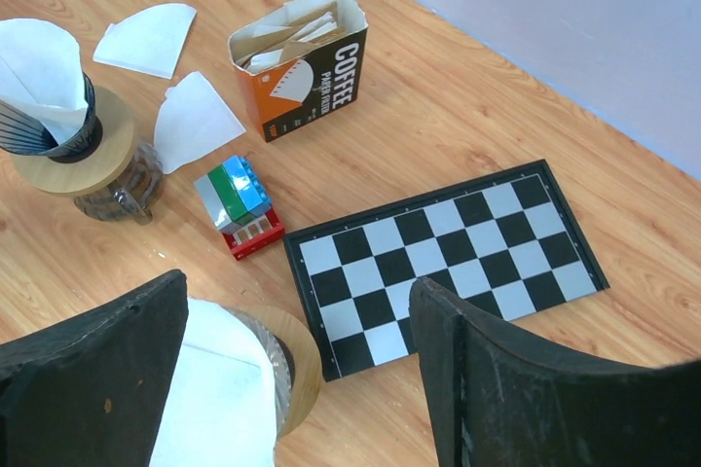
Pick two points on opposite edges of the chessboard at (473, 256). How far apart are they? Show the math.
Actual size ≈ 31.6 cm
Edge pixels: (304, 308), (578, 224)
Apparent size = √((578 − 304)² + (308 − 224)²) = 287 px
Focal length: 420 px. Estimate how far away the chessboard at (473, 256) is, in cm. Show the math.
Distance = focal length × actual size / apparent size = 420 × 31.6 / 287 = 46.2 cm
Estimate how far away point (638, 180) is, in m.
0.516
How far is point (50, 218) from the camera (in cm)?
49.5
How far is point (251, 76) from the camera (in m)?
0.404
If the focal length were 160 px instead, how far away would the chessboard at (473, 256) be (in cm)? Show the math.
Distance = focal length × actual size / apparent size = 160 × 31.6 / 287 = 17.6 cm
